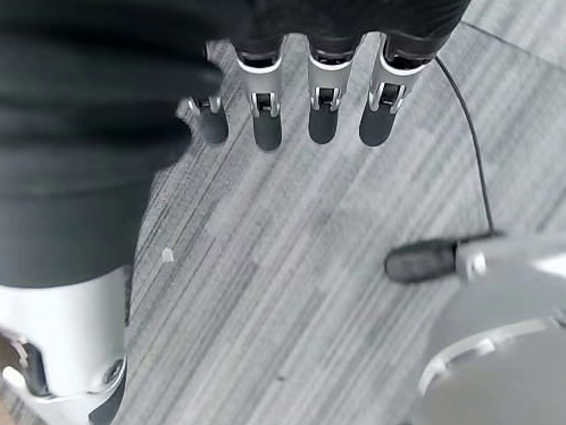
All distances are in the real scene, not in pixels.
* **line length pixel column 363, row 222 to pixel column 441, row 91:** 0.242 m
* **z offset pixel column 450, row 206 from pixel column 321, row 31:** 0.502 m
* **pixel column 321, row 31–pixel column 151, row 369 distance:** 0.717 m
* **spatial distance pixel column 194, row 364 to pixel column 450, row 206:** 0.521 m
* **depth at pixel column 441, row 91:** 0.598 m
